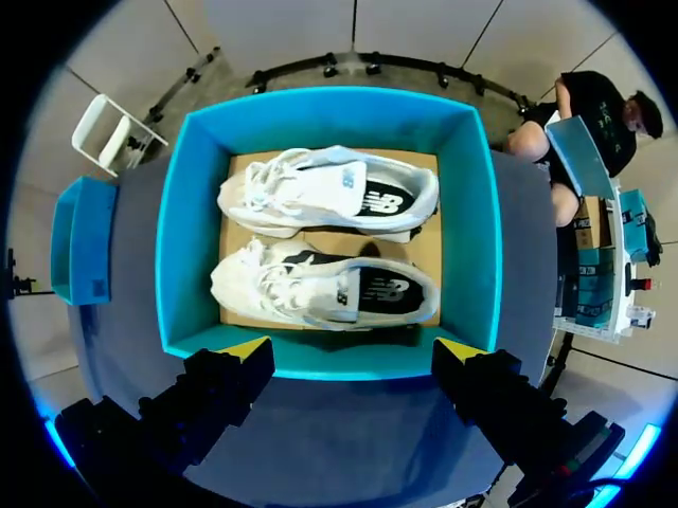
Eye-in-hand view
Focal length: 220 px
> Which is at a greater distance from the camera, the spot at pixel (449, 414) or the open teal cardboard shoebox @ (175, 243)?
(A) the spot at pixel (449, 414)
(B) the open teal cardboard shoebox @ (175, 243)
A
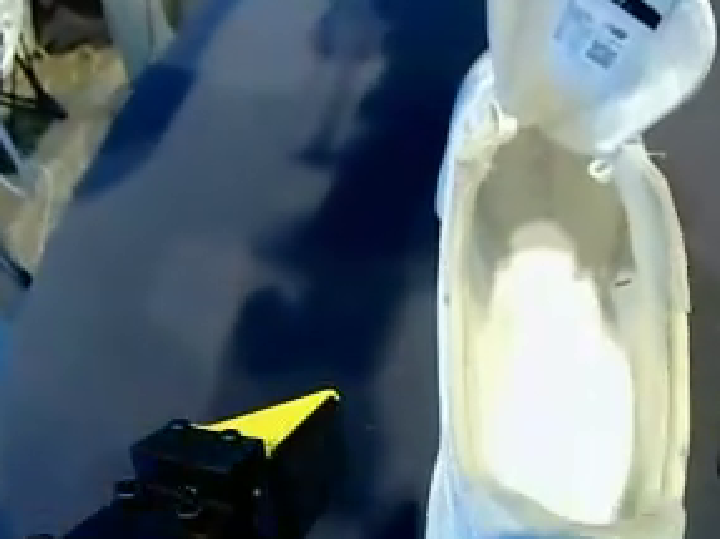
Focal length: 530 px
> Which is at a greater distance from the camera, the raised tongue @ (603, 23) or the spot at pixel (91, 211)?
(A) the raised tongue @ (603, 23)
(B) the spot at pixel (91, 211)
B
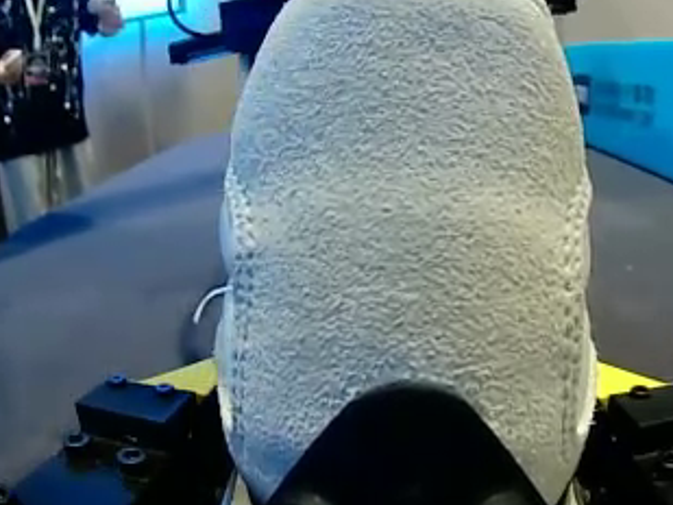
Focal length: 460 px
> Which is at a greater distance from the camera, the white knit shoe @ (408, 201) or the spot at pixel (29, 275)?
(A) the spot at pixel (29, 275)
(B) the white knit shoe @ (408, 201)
A
